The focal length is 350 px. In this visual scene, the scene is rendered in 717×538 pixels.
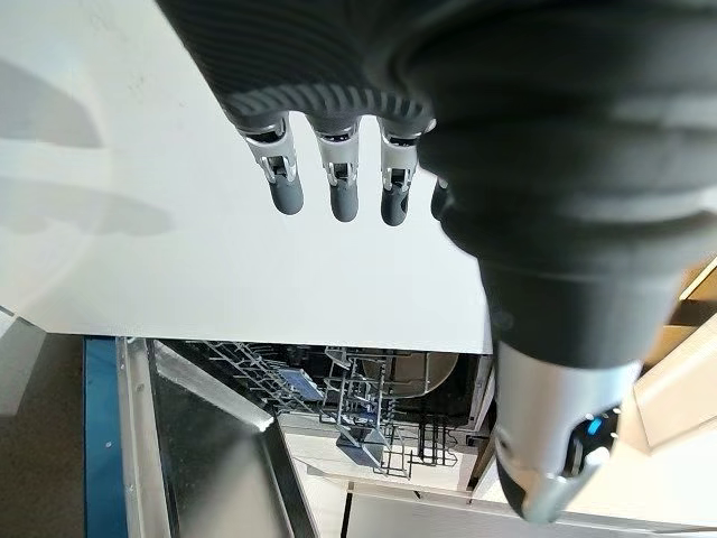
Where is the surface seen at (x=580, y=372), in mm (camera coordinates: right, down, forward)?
(36, 14, 59)

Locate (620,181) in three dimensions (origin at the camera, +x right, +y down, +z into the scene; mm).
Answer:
(32, -13, 44)

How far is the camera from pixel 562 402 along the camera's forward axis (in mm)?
64

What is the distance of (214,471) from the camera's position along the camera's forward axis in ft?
1.79

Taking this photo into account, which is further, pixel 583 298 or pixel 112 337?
pixel 112 337

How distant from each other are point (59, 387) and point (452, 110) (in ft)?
2.19

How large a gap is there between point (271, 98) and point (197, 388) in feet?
1.92

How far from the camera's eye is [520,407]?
70 mm

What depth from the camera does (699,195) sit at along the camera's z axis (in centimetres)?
4.5

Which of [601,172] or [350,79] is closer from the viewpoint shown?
[601,172]

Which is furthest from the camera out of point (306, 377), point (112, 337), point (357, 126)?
point (306, 377)

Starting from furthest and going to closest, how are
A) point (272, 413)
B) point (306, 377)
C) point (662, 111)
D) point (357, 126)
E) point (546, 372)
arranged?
point (272, 413) → point (306, 377) → point (357, 126) → point (546, 372) → point (662, 111)

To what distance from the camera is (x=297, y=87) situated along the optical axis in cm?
7.6

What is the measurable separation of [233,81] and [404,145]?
7.8 centimetres

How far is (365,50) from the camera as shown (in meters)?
0.06

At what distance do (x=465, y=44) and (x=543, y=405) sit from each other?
61 millimetres

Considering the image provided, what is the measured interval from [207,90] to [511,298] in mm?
201

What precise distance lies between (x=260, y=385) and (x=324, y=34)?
2.114 ft

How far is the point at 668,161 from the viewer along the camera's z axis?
0.04m

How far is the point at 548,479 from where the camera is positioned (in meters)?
0.08

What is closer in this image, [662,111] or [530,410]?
[662,111]

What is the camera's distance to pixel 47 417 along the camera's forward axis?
485 millimetres

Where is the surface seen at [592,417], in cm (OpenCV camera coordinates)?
(4.2, 2.4, 6.5)
